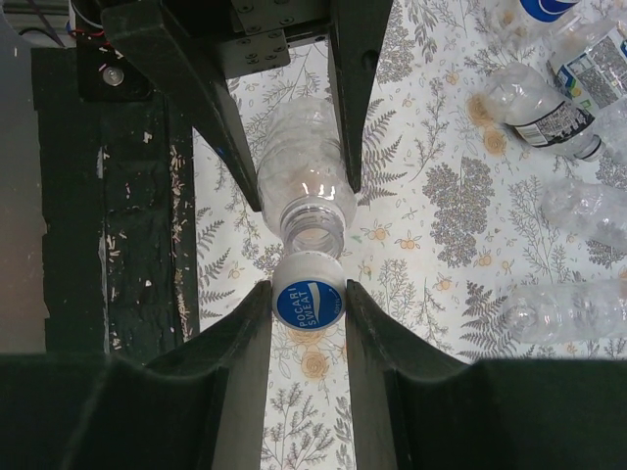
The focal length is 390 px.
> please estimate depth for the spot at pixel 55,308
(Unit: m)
about 0.366 m
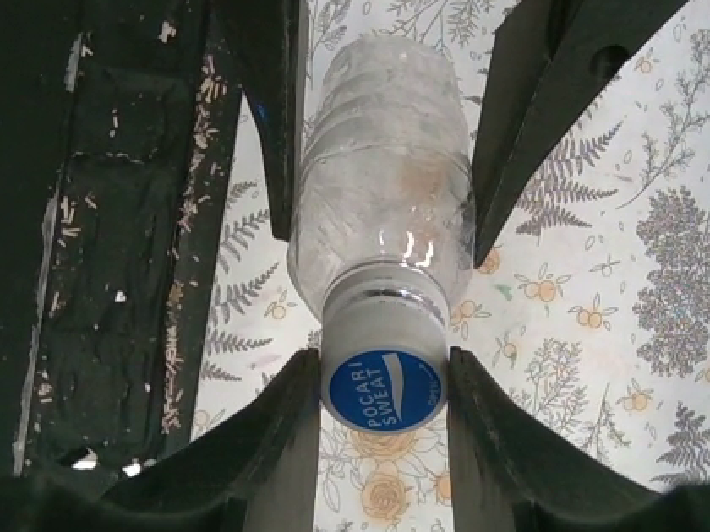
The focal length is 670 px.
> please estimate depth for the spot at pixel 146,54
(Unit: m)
about 0.378 m
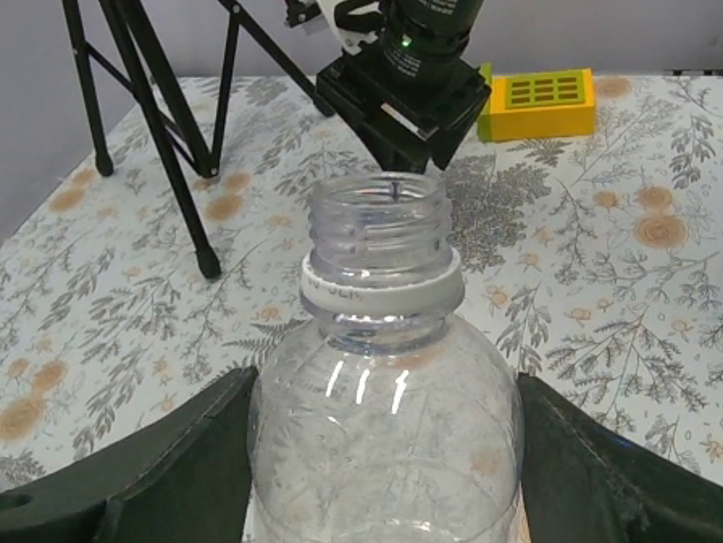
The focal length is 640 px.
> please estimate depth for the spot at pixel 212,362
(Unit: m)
about 0.503 m
